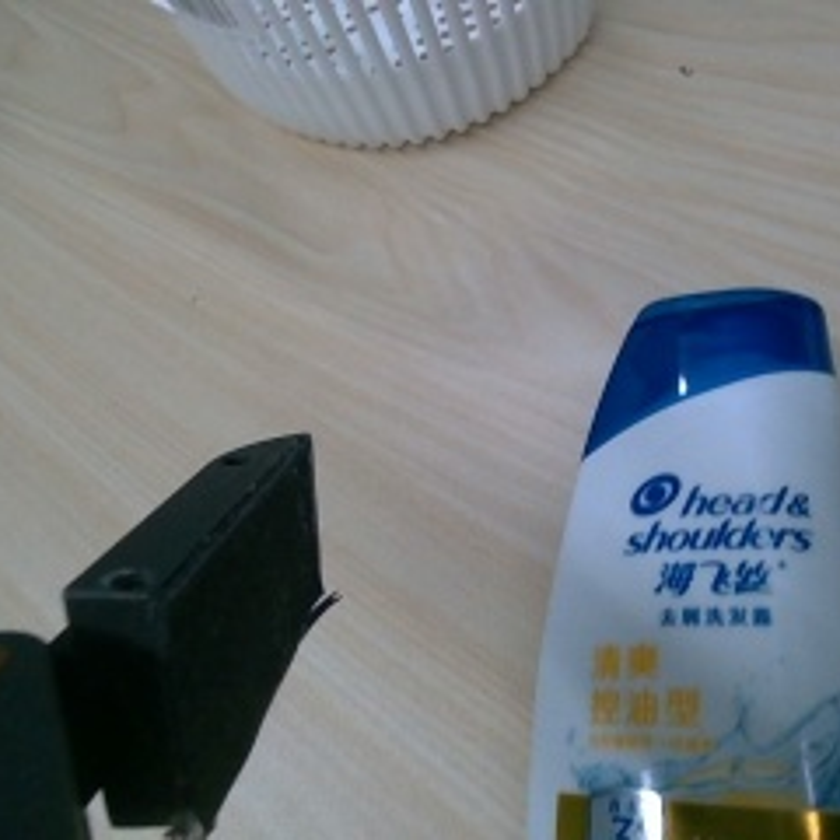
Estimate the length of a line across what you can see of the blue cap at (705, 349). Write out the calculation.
True span ≈ 4.6 cm
Endpoints: (607, 383), (819, 312)
Apparent span = √((819 − 607)² + (383 − 312)²) = 224 px
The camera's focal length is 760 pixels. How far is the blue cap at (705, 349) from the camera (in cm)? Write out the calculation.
Depth = focal length × true span / apparent span = 760 × 4.6 / 224 = 15.6 cm
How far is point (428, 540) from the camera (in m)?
0.184
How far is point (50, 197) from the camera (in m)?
0.268
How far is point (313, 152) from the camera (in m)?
0.253
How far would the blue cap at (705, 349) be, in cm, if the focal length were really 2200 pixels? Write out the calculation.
Depth = focal length × true span / apparent span = 2200 × 4.6 / 224 = 45.2 cm
